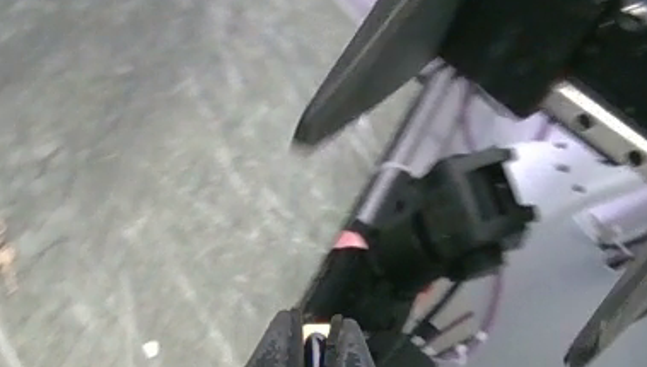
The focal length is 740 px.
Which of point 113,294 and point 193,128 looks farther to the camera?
point 193,128

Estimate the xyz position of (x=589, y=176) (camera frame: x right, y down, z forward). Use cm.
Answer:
(19.2, -0.5, 52.6)

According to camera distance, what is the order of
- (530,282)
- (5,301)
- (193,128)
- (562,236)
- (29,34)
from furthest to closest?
(562,236)
(530,282)
(193,128)
(29,34)
(5,301)

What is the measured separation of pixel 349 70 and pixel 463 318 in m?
0.499

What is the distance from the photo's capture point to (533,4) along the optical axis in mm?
226

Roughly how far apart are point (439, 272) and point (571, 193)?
0.385 ft

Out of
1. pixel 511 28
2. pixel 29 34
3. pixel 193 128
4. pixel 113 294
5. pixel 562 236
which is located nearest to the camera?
pixel 511 28

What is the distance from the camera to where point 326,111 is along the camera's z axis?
7.64 inches

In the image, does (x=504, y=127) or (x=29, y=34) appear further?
(x=504, y=127)

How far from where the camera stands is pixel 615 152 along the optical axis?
0.771 ft

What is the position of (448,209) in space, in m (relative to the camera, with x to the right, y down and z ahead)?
(0.090, 0.019, 0.525)

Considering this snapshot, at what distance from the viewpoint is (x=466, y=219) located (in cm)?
51.4

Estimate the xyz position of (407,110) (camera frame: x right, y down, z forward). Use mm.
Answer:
(86, -73, 757)

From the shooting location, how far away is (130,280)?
492 mm

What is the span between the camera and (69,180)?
0.501 m

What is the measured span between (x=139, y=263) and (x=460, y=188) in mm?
228

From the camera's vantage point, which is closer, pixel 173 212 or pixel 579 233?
pixel 173 212

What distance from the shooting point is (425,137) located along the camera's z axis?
2.464ft

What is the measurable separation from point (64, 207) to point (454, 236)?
26.7 centimetres

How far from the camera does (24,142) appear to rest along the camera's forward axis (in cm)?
49.6

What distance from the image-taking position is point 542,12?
0.225m

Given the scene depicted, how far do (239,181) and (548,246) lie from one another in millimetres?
380

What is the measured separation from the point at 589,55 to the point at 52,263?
357 mm
